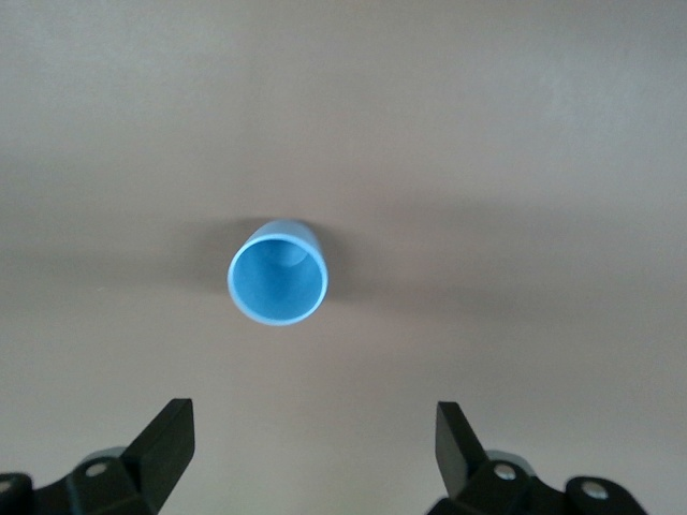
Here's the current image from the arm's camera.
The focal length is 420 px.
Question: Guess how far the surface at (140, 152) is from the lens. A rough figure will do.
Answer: 389 mm

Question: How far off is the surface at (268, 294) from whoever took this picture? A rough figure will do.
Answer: 384 mm

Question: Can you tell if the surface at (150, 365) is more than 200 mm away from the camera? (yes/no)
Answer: Yes

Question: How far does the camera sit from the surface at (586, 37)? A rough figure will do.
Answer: 382 mm

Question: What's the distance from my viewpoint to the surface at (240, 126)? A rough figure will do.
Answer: 387 mm

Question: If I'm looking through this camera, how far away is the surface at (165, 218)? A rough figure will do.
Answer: 410 mm

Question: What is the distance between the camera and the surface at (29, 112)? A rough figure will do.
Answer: 371 mm

